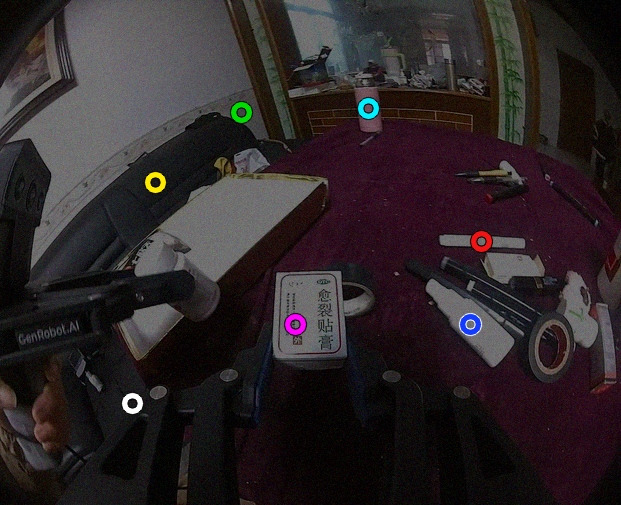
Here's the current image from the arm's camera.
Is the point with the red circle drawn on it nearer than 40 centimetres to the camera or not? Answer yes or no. yes
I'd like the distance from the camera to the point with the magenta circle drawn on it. The point with the magenta circle drawn on it sits about 10.7 centimetres away.
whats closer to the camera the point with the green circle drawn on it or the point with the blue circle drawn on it It looks like the point with the blue circle drawn on it is nearer.
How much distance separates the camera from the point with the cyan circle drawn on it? Maybe 53.9 centimetres.
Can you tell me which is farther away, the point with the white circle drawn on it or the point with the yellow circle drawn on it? My answer is the point with the yellow circle drawn on it.
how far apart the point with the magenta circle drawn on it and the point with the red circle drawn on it They're about 25.1 centimetres apart.
